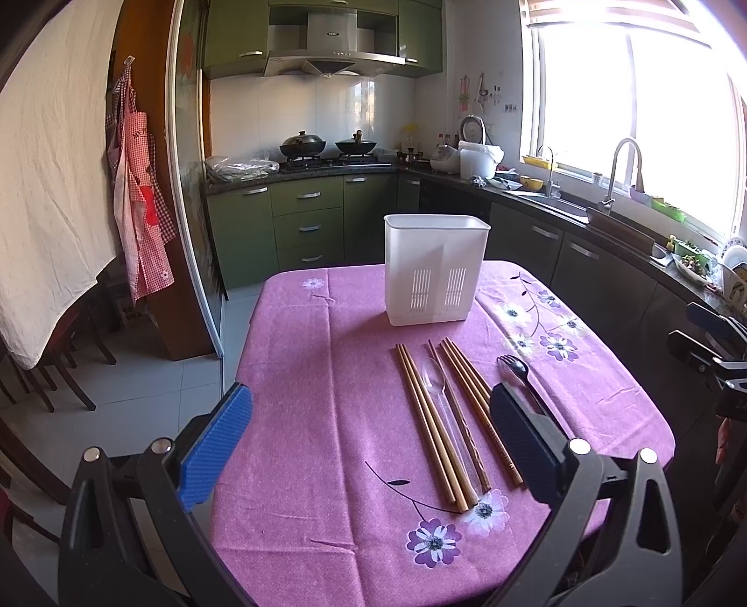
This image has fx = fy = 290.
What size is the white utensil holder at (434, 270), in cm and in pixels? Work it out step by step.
Real size ≈ 16.5 cm
Opposite edges: (437, 214), (437, 322)
Apparent size = 322 − 214 = 108 px
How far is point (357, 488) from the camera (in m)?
0.23
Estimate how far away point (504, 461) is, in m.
0.24
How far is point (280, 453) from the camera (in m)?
0.25
